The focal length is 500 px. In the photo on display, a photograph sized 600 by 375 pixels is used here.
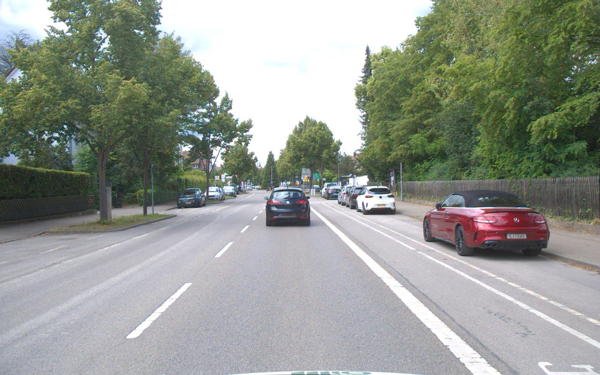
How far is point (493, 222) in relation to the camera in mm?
10590

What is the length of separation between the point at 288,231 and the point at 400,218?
7.77 meters

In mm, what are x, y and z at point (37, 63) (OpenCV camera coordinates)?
(-10166, -4370, 19197)

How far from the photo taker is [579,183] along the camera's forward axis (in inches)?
585

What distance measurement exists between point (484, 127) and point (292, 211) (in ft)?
27.0

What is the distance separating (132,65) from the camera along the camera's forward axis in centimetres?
1954

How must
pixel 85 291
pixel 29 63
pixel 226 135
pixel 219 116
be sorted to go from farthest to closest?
pixel 226 135 > pixel 219 116 > pixel 29 63 > pixel 85 291

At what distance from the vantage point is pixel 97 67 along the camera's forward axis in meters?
20.1

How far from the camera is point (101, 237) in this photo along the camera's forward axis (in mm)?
16874

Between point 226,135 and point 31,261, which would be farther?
point 226,135

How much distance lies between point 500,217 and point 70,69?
54.4ft

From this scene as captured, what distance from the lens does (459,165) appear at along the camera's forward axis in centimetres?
2648

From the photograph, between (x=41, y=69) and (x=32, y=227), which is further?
(x=32, y=227)

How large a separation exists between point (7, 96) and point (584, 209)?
20.0 m

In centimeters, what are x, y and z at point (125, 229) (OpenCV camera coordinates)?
(-686, 163, 1933)

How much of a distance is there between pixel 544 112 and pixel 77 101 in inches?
650

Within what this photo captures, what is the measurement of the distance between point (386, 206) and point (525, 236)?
15759mm

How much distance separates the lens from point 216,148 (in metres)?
50.4

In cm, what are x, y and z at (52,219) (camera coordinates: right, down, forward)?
(-1204, 159, 2408)

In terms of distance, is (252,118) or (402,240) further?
(252,118)

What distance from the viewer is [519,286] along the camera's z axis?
25.6 ft

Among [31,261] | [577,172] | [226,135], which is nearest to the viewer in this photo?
[31,261]

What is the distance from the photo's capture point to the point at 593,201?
1423 cm
